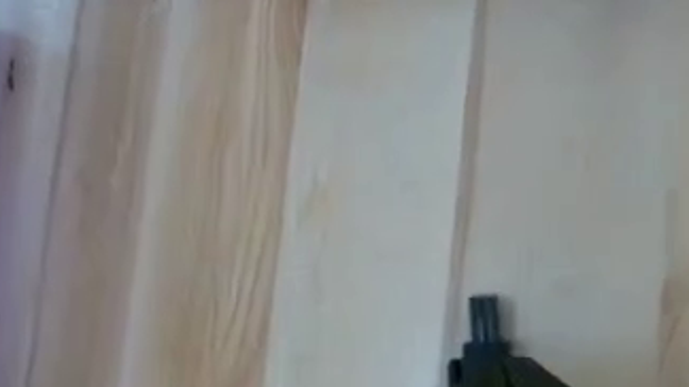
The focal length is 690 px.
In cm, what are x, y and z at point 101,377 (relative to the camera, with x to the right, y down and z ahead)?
(-6.3, 4.9, 18.7)

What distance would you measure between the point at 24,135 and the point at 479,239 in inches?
5.71

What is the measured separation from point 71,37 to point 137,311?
8.5 centimetres

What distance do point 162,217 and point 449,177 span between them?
79 mm

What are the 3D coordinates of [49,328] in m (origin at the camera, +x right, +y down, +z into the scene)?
(-0.080, 0.038, 0.199)

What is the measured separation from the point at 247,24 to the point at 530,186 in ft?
0.286

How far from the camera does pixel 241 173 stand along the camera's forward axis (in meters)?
0.177

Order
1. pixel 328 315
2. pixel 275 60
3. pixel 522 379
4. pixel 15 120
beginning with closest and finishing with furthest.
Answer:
pixel 522 379 < pixel 328 315 < pixel 275 60 < pixel 15 120

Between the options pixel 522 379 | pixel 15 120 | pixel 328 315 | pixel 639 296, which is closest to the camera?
pixel 522 379

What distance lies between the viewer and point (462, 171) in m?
0.148

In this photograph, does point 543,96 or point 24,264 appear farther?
point 24,264

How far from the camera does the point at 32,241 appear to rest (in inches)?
8.21

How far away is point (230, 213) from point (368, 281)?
4.2 centimetres

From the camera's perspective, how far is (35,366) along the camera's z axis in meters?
0.199

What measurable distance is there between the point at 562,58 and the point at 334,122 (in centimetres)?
5.4

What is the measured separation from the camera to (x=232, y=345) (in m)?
0.168

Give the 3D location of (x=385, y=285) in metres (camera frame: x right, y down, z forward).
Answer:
(0.009, 0.021, 0.151)

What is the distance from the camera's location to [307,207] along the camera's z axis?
166mm

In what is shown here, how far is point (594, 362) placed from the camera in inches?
4.96

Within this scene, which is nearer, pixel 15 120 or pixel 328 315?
pixel 328 315

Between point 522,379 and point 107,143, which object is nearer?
point 522,379

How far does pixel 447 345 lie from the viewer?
14.2 centimetres

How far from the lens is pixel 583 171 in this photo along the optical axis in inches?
5.32
